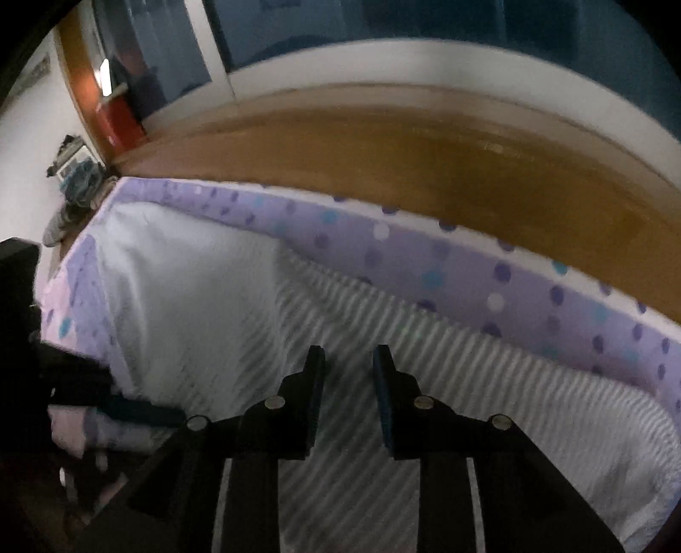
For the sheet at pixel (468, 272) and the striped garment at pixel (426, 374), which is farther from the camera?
The sheet
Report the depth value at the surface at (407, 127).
Approx. 12.2 cm
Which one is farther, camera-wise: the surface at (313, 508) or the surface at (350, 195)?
The surface at (350, 195)
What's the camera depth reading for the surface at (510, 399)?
Approx. 9.8 cm
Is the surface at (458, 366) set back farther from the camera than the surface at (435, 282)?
No
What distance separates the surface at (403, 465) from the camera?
Approx. 9.5 cm
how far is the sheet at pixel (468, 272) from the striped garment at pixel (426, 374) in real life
Approx. 6.4 cm
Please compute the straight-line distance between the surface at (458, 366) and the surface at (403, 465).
Approx. 5.4 cm
